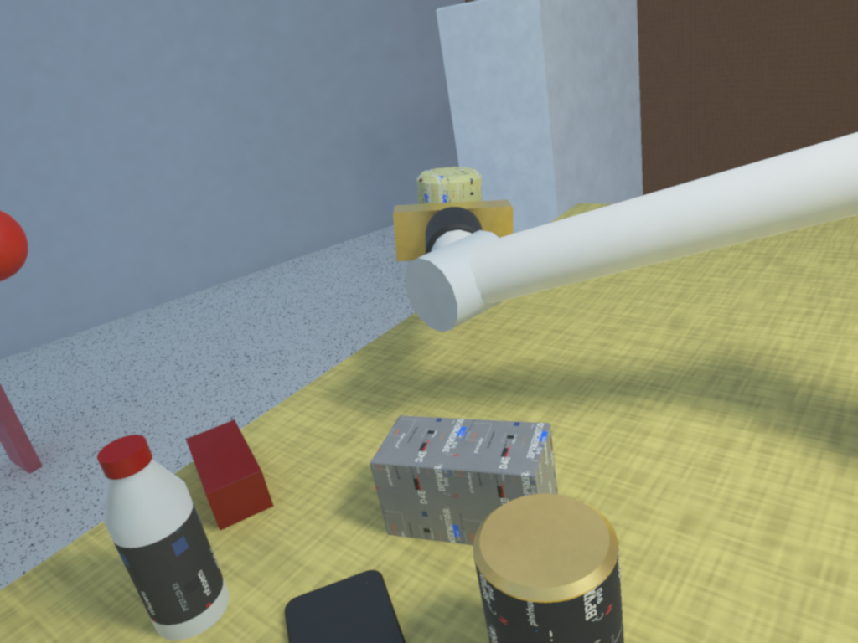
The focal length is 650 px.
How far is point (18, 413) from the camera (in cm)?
261.9
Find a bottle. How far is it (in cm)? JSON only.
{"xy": [161, 541], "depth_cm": 42.2}
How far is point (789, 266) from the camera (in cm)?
83.0
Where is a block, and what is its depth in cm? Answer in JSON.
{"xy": [229, 474], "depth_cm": 55.5}
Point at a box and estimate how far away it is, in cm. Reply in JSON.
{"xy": [457, 473], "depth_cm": 46.0}
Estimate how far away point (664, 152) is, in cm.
319.5
